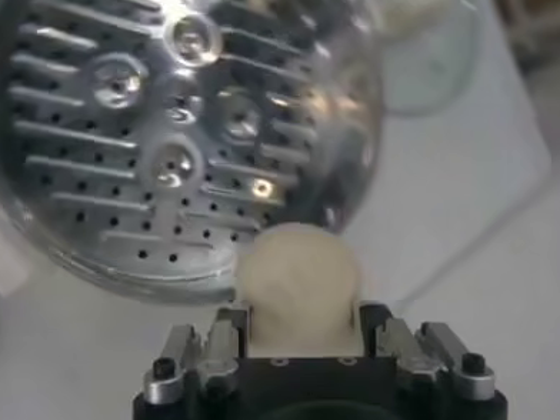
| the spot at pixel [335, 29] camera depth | 40.8 cm |
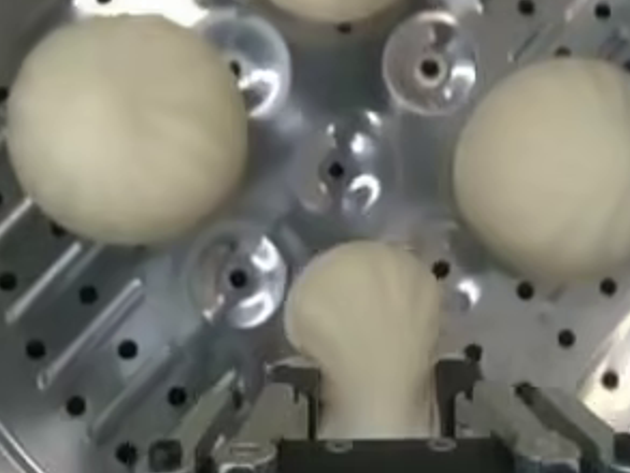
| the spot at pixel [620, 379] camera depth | 23.9 cm |
